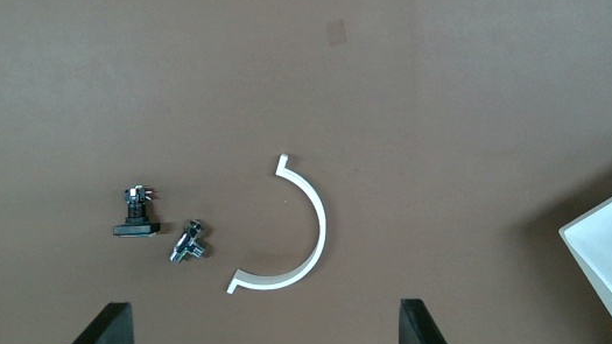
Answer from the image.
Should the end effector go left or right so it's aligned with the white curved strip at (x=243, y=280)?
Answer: left
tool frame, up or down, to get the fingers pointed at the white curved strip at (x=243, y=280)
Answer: down
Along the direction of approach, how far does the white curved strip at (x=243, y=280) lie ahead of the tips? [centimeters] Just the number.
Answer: 41.0
